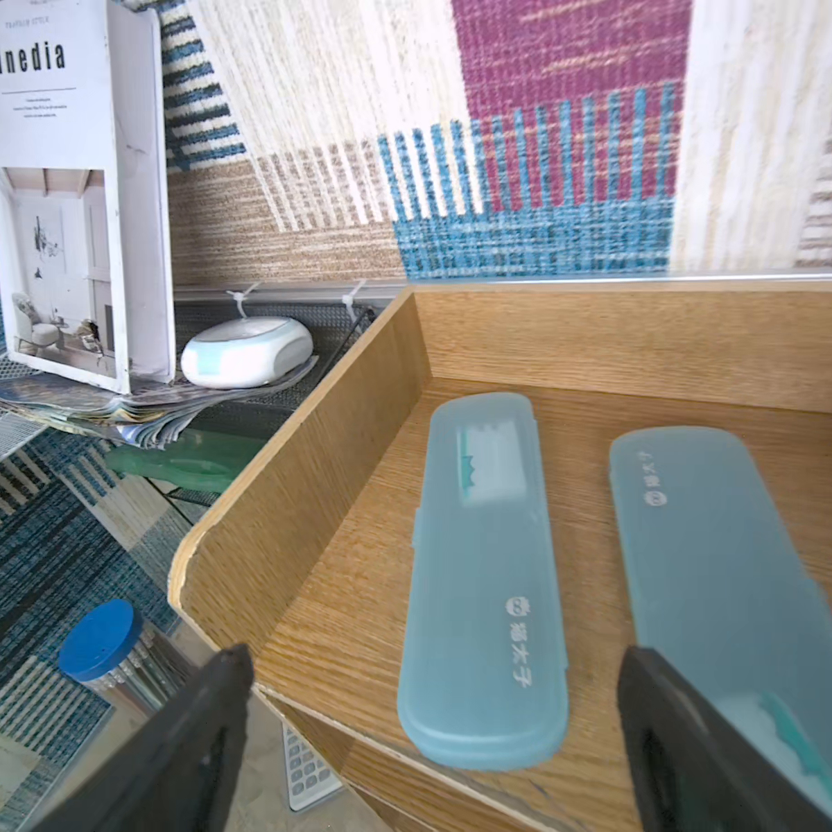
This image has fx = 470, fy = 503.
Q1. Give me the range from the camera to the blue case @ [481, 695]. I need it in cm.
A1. 19.8 cm

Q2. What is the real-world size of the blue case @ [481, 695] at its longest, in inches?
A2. 8.4 in

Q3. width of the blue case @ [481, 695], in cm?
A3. 7.3 cm

